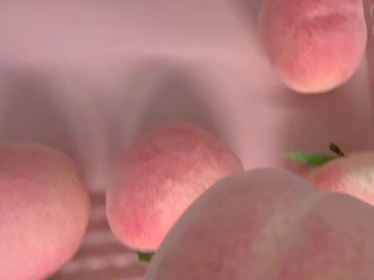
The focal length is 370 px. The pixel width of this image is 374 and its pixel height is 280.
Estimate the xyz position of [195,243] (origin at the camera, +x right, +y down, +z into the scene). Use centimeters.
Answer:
(0.3, 1.8, 7.6)

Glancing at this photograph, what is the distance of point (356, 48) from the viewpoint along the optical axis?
0.214 metres

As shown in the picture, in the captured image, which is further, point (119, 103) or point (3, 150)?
point (119, 103)

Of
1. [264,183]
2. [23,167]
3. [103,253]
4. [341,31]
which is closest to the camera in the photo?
[264,183]

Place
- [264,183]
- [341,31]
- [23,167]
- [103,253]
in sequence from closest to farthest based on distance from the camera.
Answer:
[264,183], [341,31], [23,167], [103,253]

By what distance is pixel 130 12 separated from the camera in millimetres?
287

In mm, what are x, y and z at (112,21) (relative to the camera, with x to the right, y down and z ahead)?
(-50, -82, 287)

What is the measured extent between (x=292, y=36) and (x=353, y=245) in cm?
16.7

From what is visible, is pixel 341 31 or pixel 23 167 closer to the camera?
pixel 341 31

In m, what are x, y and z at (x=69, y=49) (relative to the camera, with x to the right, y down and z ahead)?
(-0.078, -0.061, 0.288)

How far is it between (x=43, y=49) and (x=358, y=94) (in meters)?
0.228

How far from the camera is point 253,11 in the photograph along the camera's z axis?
0.907 ft

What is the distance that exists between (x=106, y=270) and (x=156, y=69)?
129mm

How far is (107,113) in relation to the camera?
0.923ft

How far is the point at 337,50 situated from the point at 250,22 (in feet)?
0.282

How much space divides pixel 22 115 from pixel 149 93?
3.25 inches

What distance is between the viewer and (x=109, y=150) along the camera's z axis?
10.97 inches

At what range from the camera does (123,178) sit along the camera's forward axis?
0.211 m

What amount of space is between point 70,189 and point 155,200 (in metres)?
0.057

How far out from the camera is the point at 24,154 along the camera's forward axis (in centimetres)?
23.5

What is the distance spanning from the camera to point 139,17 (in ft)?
0.936

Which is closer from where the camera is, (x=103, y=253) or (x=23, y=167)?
(x=23, y=167)

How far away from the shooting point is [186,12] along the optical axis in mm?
282
